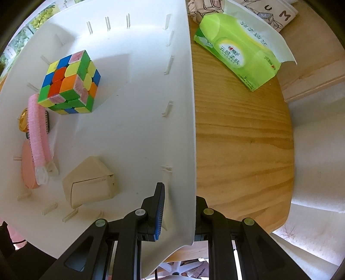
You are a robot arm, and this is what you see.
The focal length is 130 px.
Between the green tissue pack @ x=243, y=56 and the surface at x=126, y=194, the distance is 9.1 inches.
Looking at the green tissue pack @ x=243, y=56 and the beige wedge-shaped box @ x=89, y=182, the one further back is the green tissue pack.
The camera sees the surface at x=144, y=70 at a depth of 5.8 inches.
The colourful puzzle cube @ x=70, y=82 has a depth from the camera of 3.2 inches.
